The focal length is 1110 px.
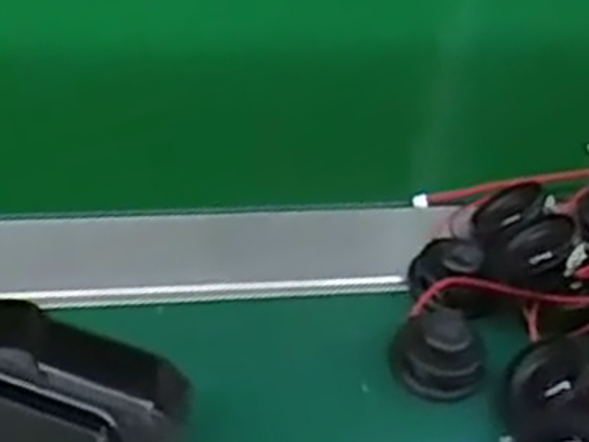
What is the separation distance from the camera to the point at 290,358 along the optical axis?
360mm

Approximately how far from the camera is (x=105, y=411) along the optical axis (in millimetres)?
329

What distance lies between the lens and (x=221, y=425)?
0.336m

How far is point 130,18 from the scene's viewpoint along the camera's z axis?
0.893 metres

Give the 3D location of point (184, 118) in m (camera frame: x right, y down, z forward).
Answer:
(-0.094, -0.087, 0.938)

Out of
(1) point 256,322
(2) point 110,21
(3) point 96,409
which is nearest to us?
(3) point 96,409

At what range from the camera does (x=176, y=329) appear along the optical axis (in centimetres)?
34.8

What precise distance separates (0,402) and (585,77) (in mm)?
709

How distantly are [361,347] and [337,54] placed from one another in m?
0.564

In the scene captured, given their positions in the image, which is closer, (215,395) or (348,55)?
(215,395)

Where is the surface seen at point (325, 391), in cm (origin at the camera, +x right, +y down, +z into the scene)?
(0.9, 5.3, 35.8)

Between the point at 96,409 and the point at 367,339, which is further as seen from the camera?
the point at 367,339

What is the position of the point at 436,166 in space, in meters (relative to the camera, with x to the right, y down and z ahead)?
(0.118, -0.046, 0.949)

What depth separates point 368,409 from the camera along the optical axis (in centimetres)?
35.9

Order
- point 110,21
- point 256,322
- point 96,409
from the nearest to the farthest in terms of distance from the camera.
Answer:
point 96,409, point 256,322, point 110,21

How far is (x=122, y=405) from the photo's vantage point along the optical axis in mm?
331

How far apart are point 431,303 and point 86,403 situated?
4.89 inches

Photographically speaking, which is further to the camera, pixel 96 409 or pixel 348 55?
pixel 348 55

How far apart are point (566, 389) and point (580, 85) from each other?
0.618 meters

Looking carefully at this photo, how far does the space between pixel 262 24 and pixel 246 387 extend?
0.597 metres

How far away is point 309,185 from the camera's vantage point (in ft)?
3.161

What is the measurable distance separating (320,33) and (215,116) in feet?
0.376

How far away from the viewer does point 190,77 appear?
926 millimetres
